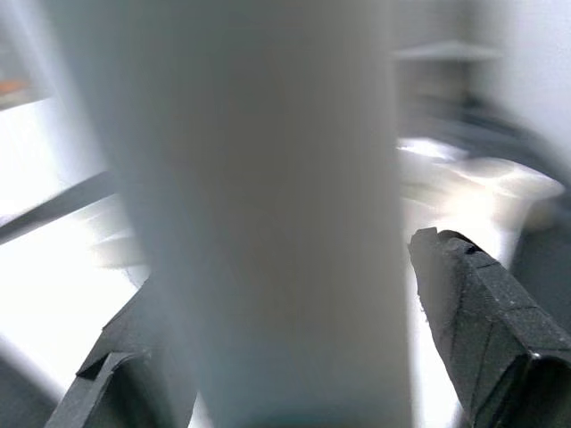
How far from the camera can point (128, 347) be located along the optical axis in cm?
6.7

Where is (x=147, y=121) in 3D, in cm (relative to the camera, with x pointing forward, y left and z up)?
(5.7, 2.2, 1.4)

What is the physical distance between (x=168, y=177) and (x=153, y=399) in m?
0.042

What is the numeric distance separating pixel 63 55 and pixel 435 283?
0.084 meters

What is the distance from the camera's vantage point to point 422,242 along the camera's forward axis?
0.295ft

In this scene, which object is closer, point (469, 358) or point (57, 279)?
point (469, 358)

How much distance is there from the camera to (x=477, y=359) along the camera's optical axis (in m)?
0.070

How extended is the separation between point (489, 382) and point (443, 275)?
2.2 cm

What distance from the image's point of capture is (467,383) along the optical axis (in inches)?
2.92

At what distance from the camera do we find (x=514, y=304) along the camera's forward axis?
0.068 metres

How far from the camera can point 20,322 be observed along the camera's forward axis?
0.259 metres

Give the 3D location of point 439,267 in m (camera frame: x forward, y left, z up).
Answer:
(0.083, -0.035, -0.013)

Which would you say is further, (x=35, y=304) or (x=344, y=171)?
(x=35, y=304)

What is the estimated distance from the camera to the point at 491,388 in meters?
0.066

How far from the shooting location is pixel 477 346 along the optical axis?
0.230ft

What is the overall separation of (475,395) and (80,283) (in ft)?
0.962

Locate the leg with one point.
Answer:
(268, 214)

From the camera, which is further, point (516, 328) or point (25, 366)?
point (25, 366)
